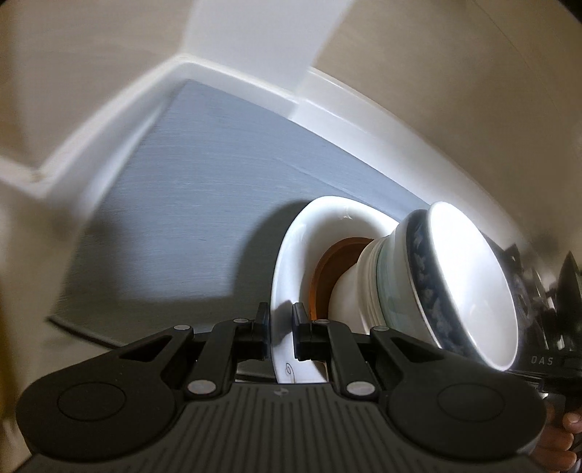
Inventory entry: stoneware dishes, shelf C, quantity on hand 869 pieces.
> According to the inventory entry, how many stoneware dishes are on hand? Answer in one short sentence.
There are 869 pieces on hand.
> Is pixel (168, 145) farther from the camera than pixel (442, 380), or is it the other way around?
pixel (168, 145)
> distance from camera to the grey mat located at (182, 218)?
18.2 cm
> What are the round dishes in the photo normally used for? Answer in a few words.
Holding or serving food
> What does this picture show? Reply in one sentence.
A close-up from a gripper's camera shows several round dishes standing on edge on a grey-blue surface with a raised pale rim, with black gripper parts in front.
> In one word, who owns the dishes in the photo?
Unknown
